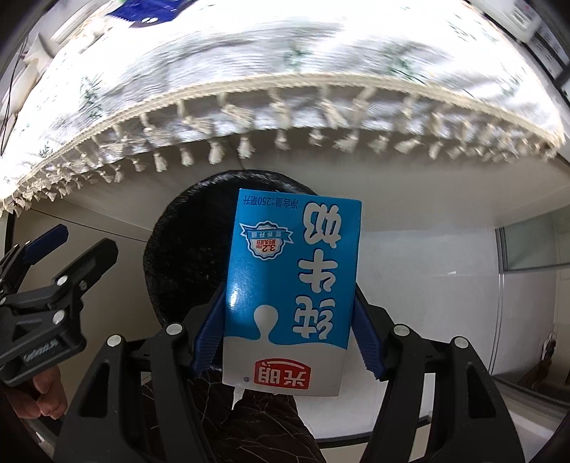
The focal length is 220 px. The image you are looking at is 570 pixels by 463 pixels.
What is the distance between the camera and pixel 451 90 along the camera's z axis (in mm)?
90

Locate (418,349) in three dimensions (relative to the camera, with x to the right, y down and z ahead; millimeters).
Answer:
(47, 43, 62)

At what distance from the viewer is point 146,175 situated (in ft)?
0.887

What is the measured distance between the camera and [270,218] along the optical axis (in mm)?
106

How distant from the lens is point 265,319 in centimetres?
9.9

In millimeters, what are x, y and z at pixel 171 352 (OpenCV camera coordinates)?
(-42, 42, 61)

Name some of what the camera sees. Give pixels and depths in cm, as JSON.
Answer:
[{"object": "bin", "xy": [185, 249], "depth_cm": 32.9}]

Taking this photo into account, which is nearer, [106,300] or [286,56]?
[286,56]

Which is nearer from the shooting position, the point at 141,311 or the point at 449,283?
the point at 141,311

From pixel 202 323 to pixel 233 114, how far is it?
0.125 metres

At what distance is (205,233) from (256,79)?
302mm

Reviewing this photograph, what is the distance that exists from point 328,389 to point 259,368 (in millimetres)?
38

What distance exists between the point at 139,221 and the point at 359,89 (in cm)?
64.2

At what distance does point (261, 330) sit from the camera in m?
0.098

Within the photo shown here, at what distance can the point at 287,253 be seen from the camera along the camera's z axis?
0.340 ft

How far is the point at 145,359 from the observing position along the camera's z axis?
0.059 m

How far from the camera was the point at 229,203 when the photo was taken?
1.108 ft
